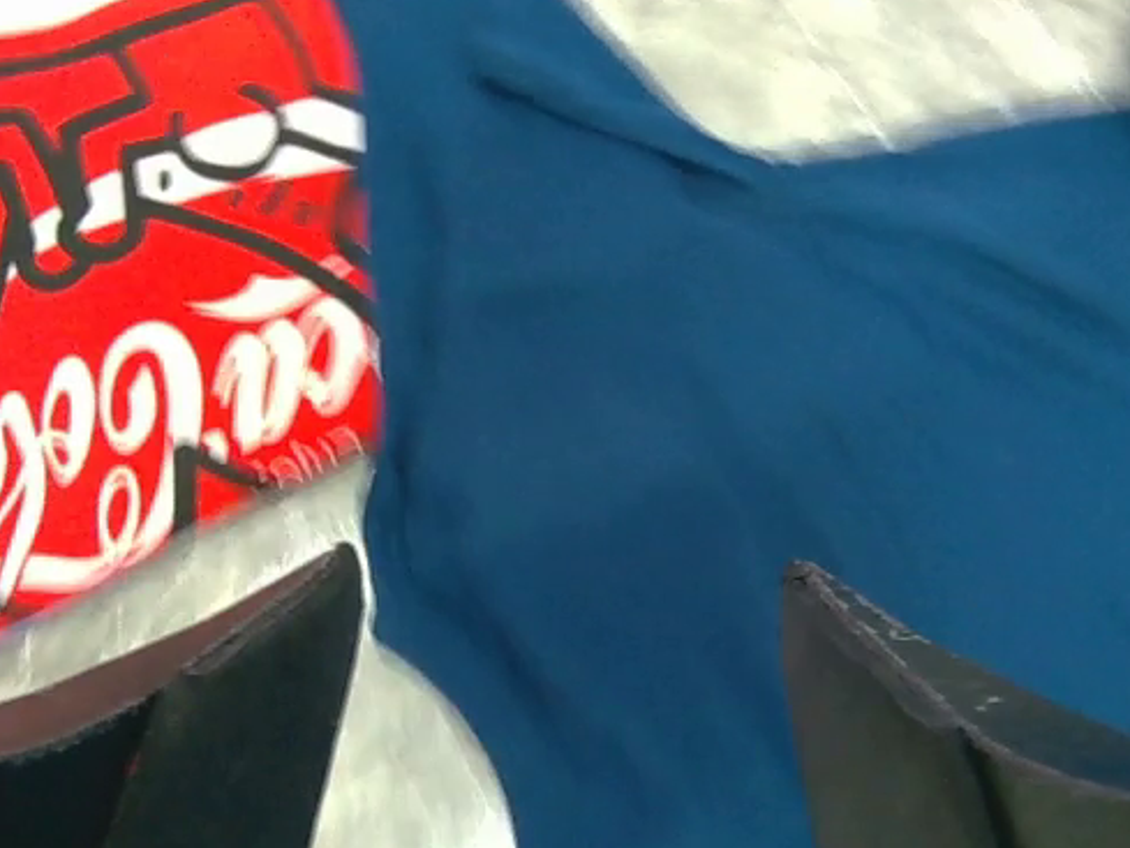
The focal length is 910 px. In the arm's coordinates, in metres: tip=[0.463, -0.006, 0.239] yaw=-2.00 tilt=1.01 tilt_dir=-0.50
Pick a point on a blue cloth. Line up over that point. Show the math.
Blue cloth: at (1015, 377)
Going straight down, the gripper lands at: (535, 580)
Gap right in the picture: about 0.208 m
Gap up in the picture: about 0.091 m
Picture right, in the arm's axes = (cos(yaw), sin(yaw)) = (cos(-2.00), sin(-2.00)) = (-0.416, -0.909)
Picture up, in the arm's axes = (-sin(yaw), cos(yaw)) = (0.909, -0.416)
Move = gap right * picture right + gap up * picture up = 0.208 * (-0.416, -0.909) + 0.091 * (0.909, -0.416) = (-0.004, -0.227) m
Target = tip + move = (0.463, -0.006) + (-0.004, -0.227) = (0.459, -0.233) m
Distance to move = sqrt((-0.004)^2 + (-0.227)^2) = 0.227 m
Lined up to begin with (within 0.02 m)? 0.227 >= 0.02, so no
